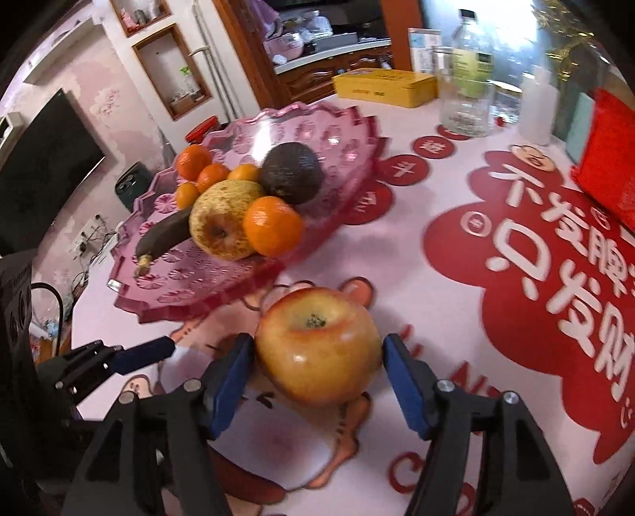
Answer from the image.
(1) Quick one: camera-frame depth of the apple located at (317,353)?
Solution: Around 9.9 cm
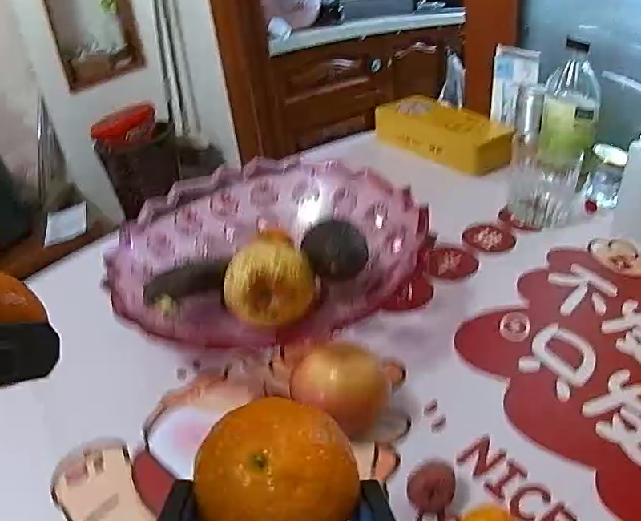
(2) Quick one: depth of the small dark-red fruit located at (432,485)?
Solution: Around 25.7 cm
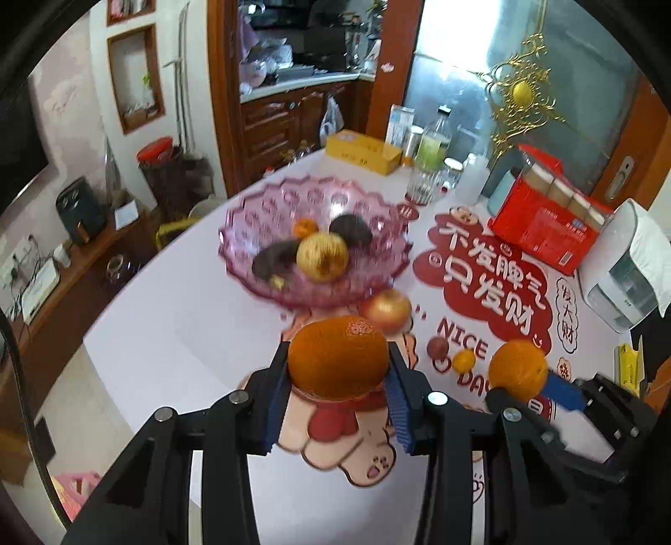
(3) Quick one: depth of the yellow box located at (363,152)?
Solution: Around 57.2 cm
